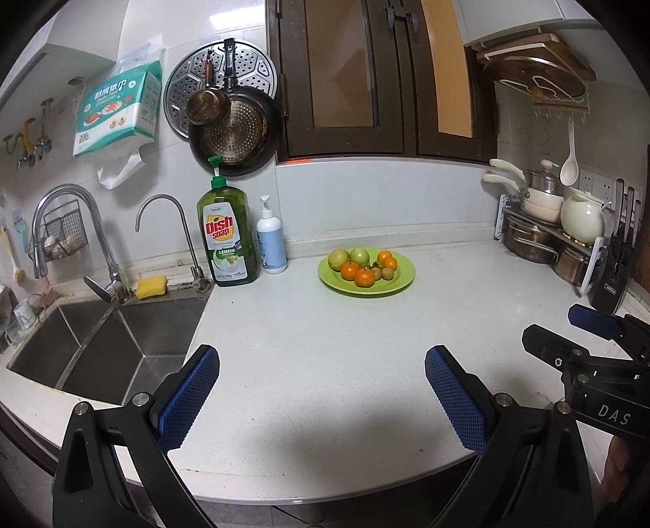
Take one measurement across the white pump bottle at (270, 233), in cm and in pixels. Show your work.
Actual size ≈ 6.0 cm
Endpoints: (257, 236), (283, 232)
Size in the image = √((283 − 257)² + (236 − 232)²) = 26 px
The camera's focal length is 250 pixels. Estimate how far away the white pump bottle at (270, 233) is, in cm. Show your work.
Distance from the camera = focal length × actual size ÷ size in the image = 250 × 6.0 ÷ 26 = 57.7 cm
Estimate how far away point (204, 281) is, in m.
0.585
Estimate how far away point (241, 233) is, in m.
0.518
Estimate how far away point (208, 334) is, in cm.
41.7
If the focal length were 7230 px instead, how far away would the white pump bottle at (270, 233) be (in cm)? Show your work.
Distance from the camera = focal length × actual size ÷ size in the image = 7230 × 6.0 ÷ 26 = 1668.5 cm
